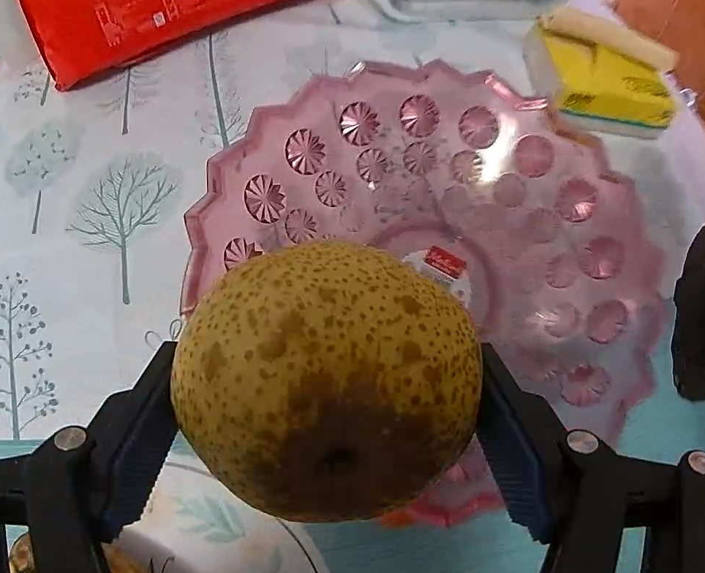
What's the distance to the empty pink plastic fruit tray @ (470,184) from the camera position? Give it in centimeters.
30.3 cm
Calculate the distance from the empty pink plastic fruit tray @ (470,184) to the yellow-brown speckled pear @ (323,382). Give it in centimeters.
25.9 cm
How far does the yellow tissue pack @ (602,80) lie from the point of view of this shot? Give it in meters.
0.310 m
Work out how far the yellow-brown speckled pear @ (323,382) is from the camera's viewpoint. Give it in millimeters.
76 mm
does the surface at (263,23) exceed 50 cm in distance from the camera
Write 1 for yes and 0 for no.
0
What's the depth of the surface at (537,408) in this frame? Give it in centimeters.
8.9 cm
